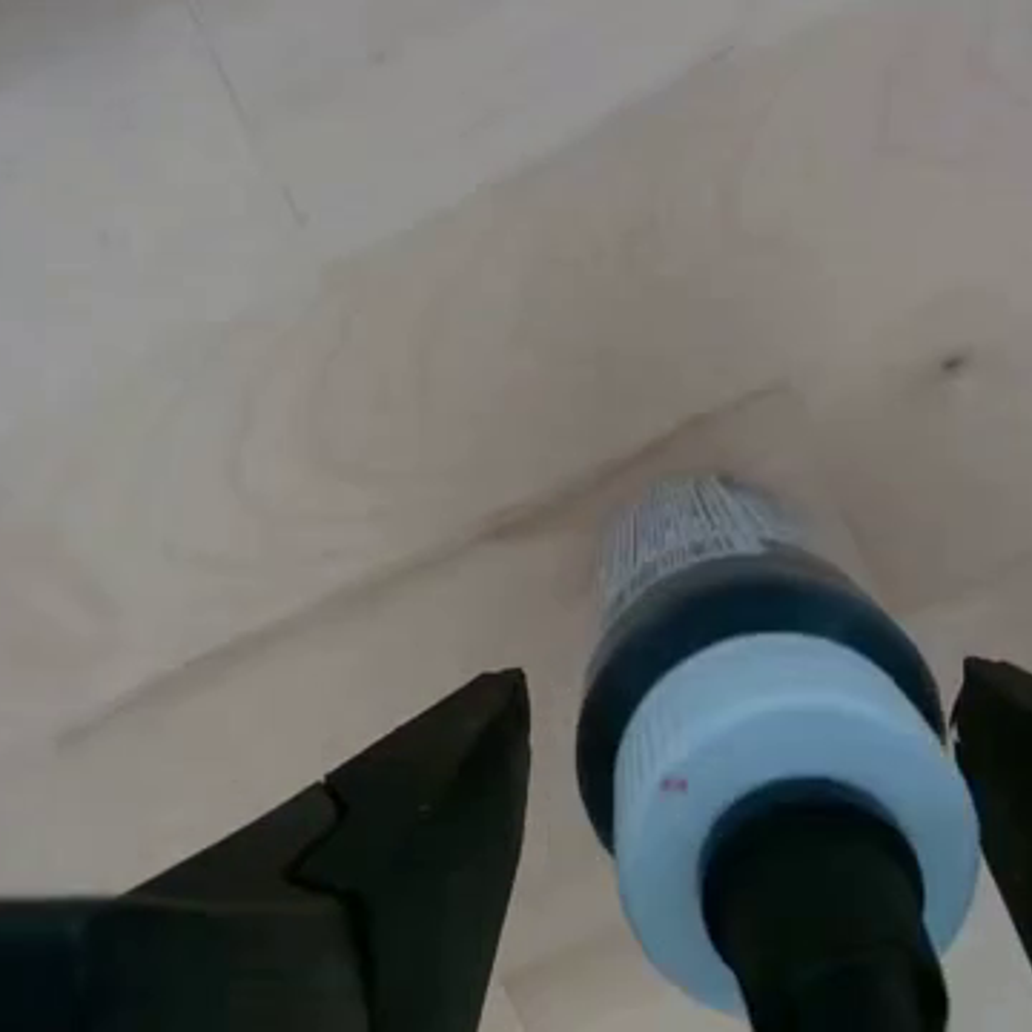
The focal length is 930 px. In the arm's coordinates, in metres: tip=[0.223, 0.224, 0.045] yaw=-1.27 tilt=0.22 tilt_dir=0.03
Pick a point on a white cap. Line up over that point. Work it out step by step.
White cap: at (772, 712)
Going straight down, the gripper lands at: (735, 687)
Offset right in the picture ≈ -0.003 m
Offset up in the picture ≈ 0.009 m (measured in the arm's xy plane; from this camera angle, the point appears below the landing spot)
Picture right, in the arm's axes = (cos(yaw), sin(yaw)) = (cos(-1.27), sin(-1.27)) = (0.296, -0.955)
Picture up, in the arm's axes = (-sin(yaw), cos(yaw)) = (0.955, 0.296)
Move = offset right × picture right + offset up × picture up = -0.003 × (0.296, -0.955) + 0.009 × (0.955, 0.296) = (0.008, 0.006) m
Target = tip + move = (0.223, 0.224) + (0.008, 0.006) = (0.231, 0.230) m
Distance to move = √(0.008² + 0.006²) = 0.010 m
Lined up already (within 0.02 m)? 0.010 < 0.02, so yes
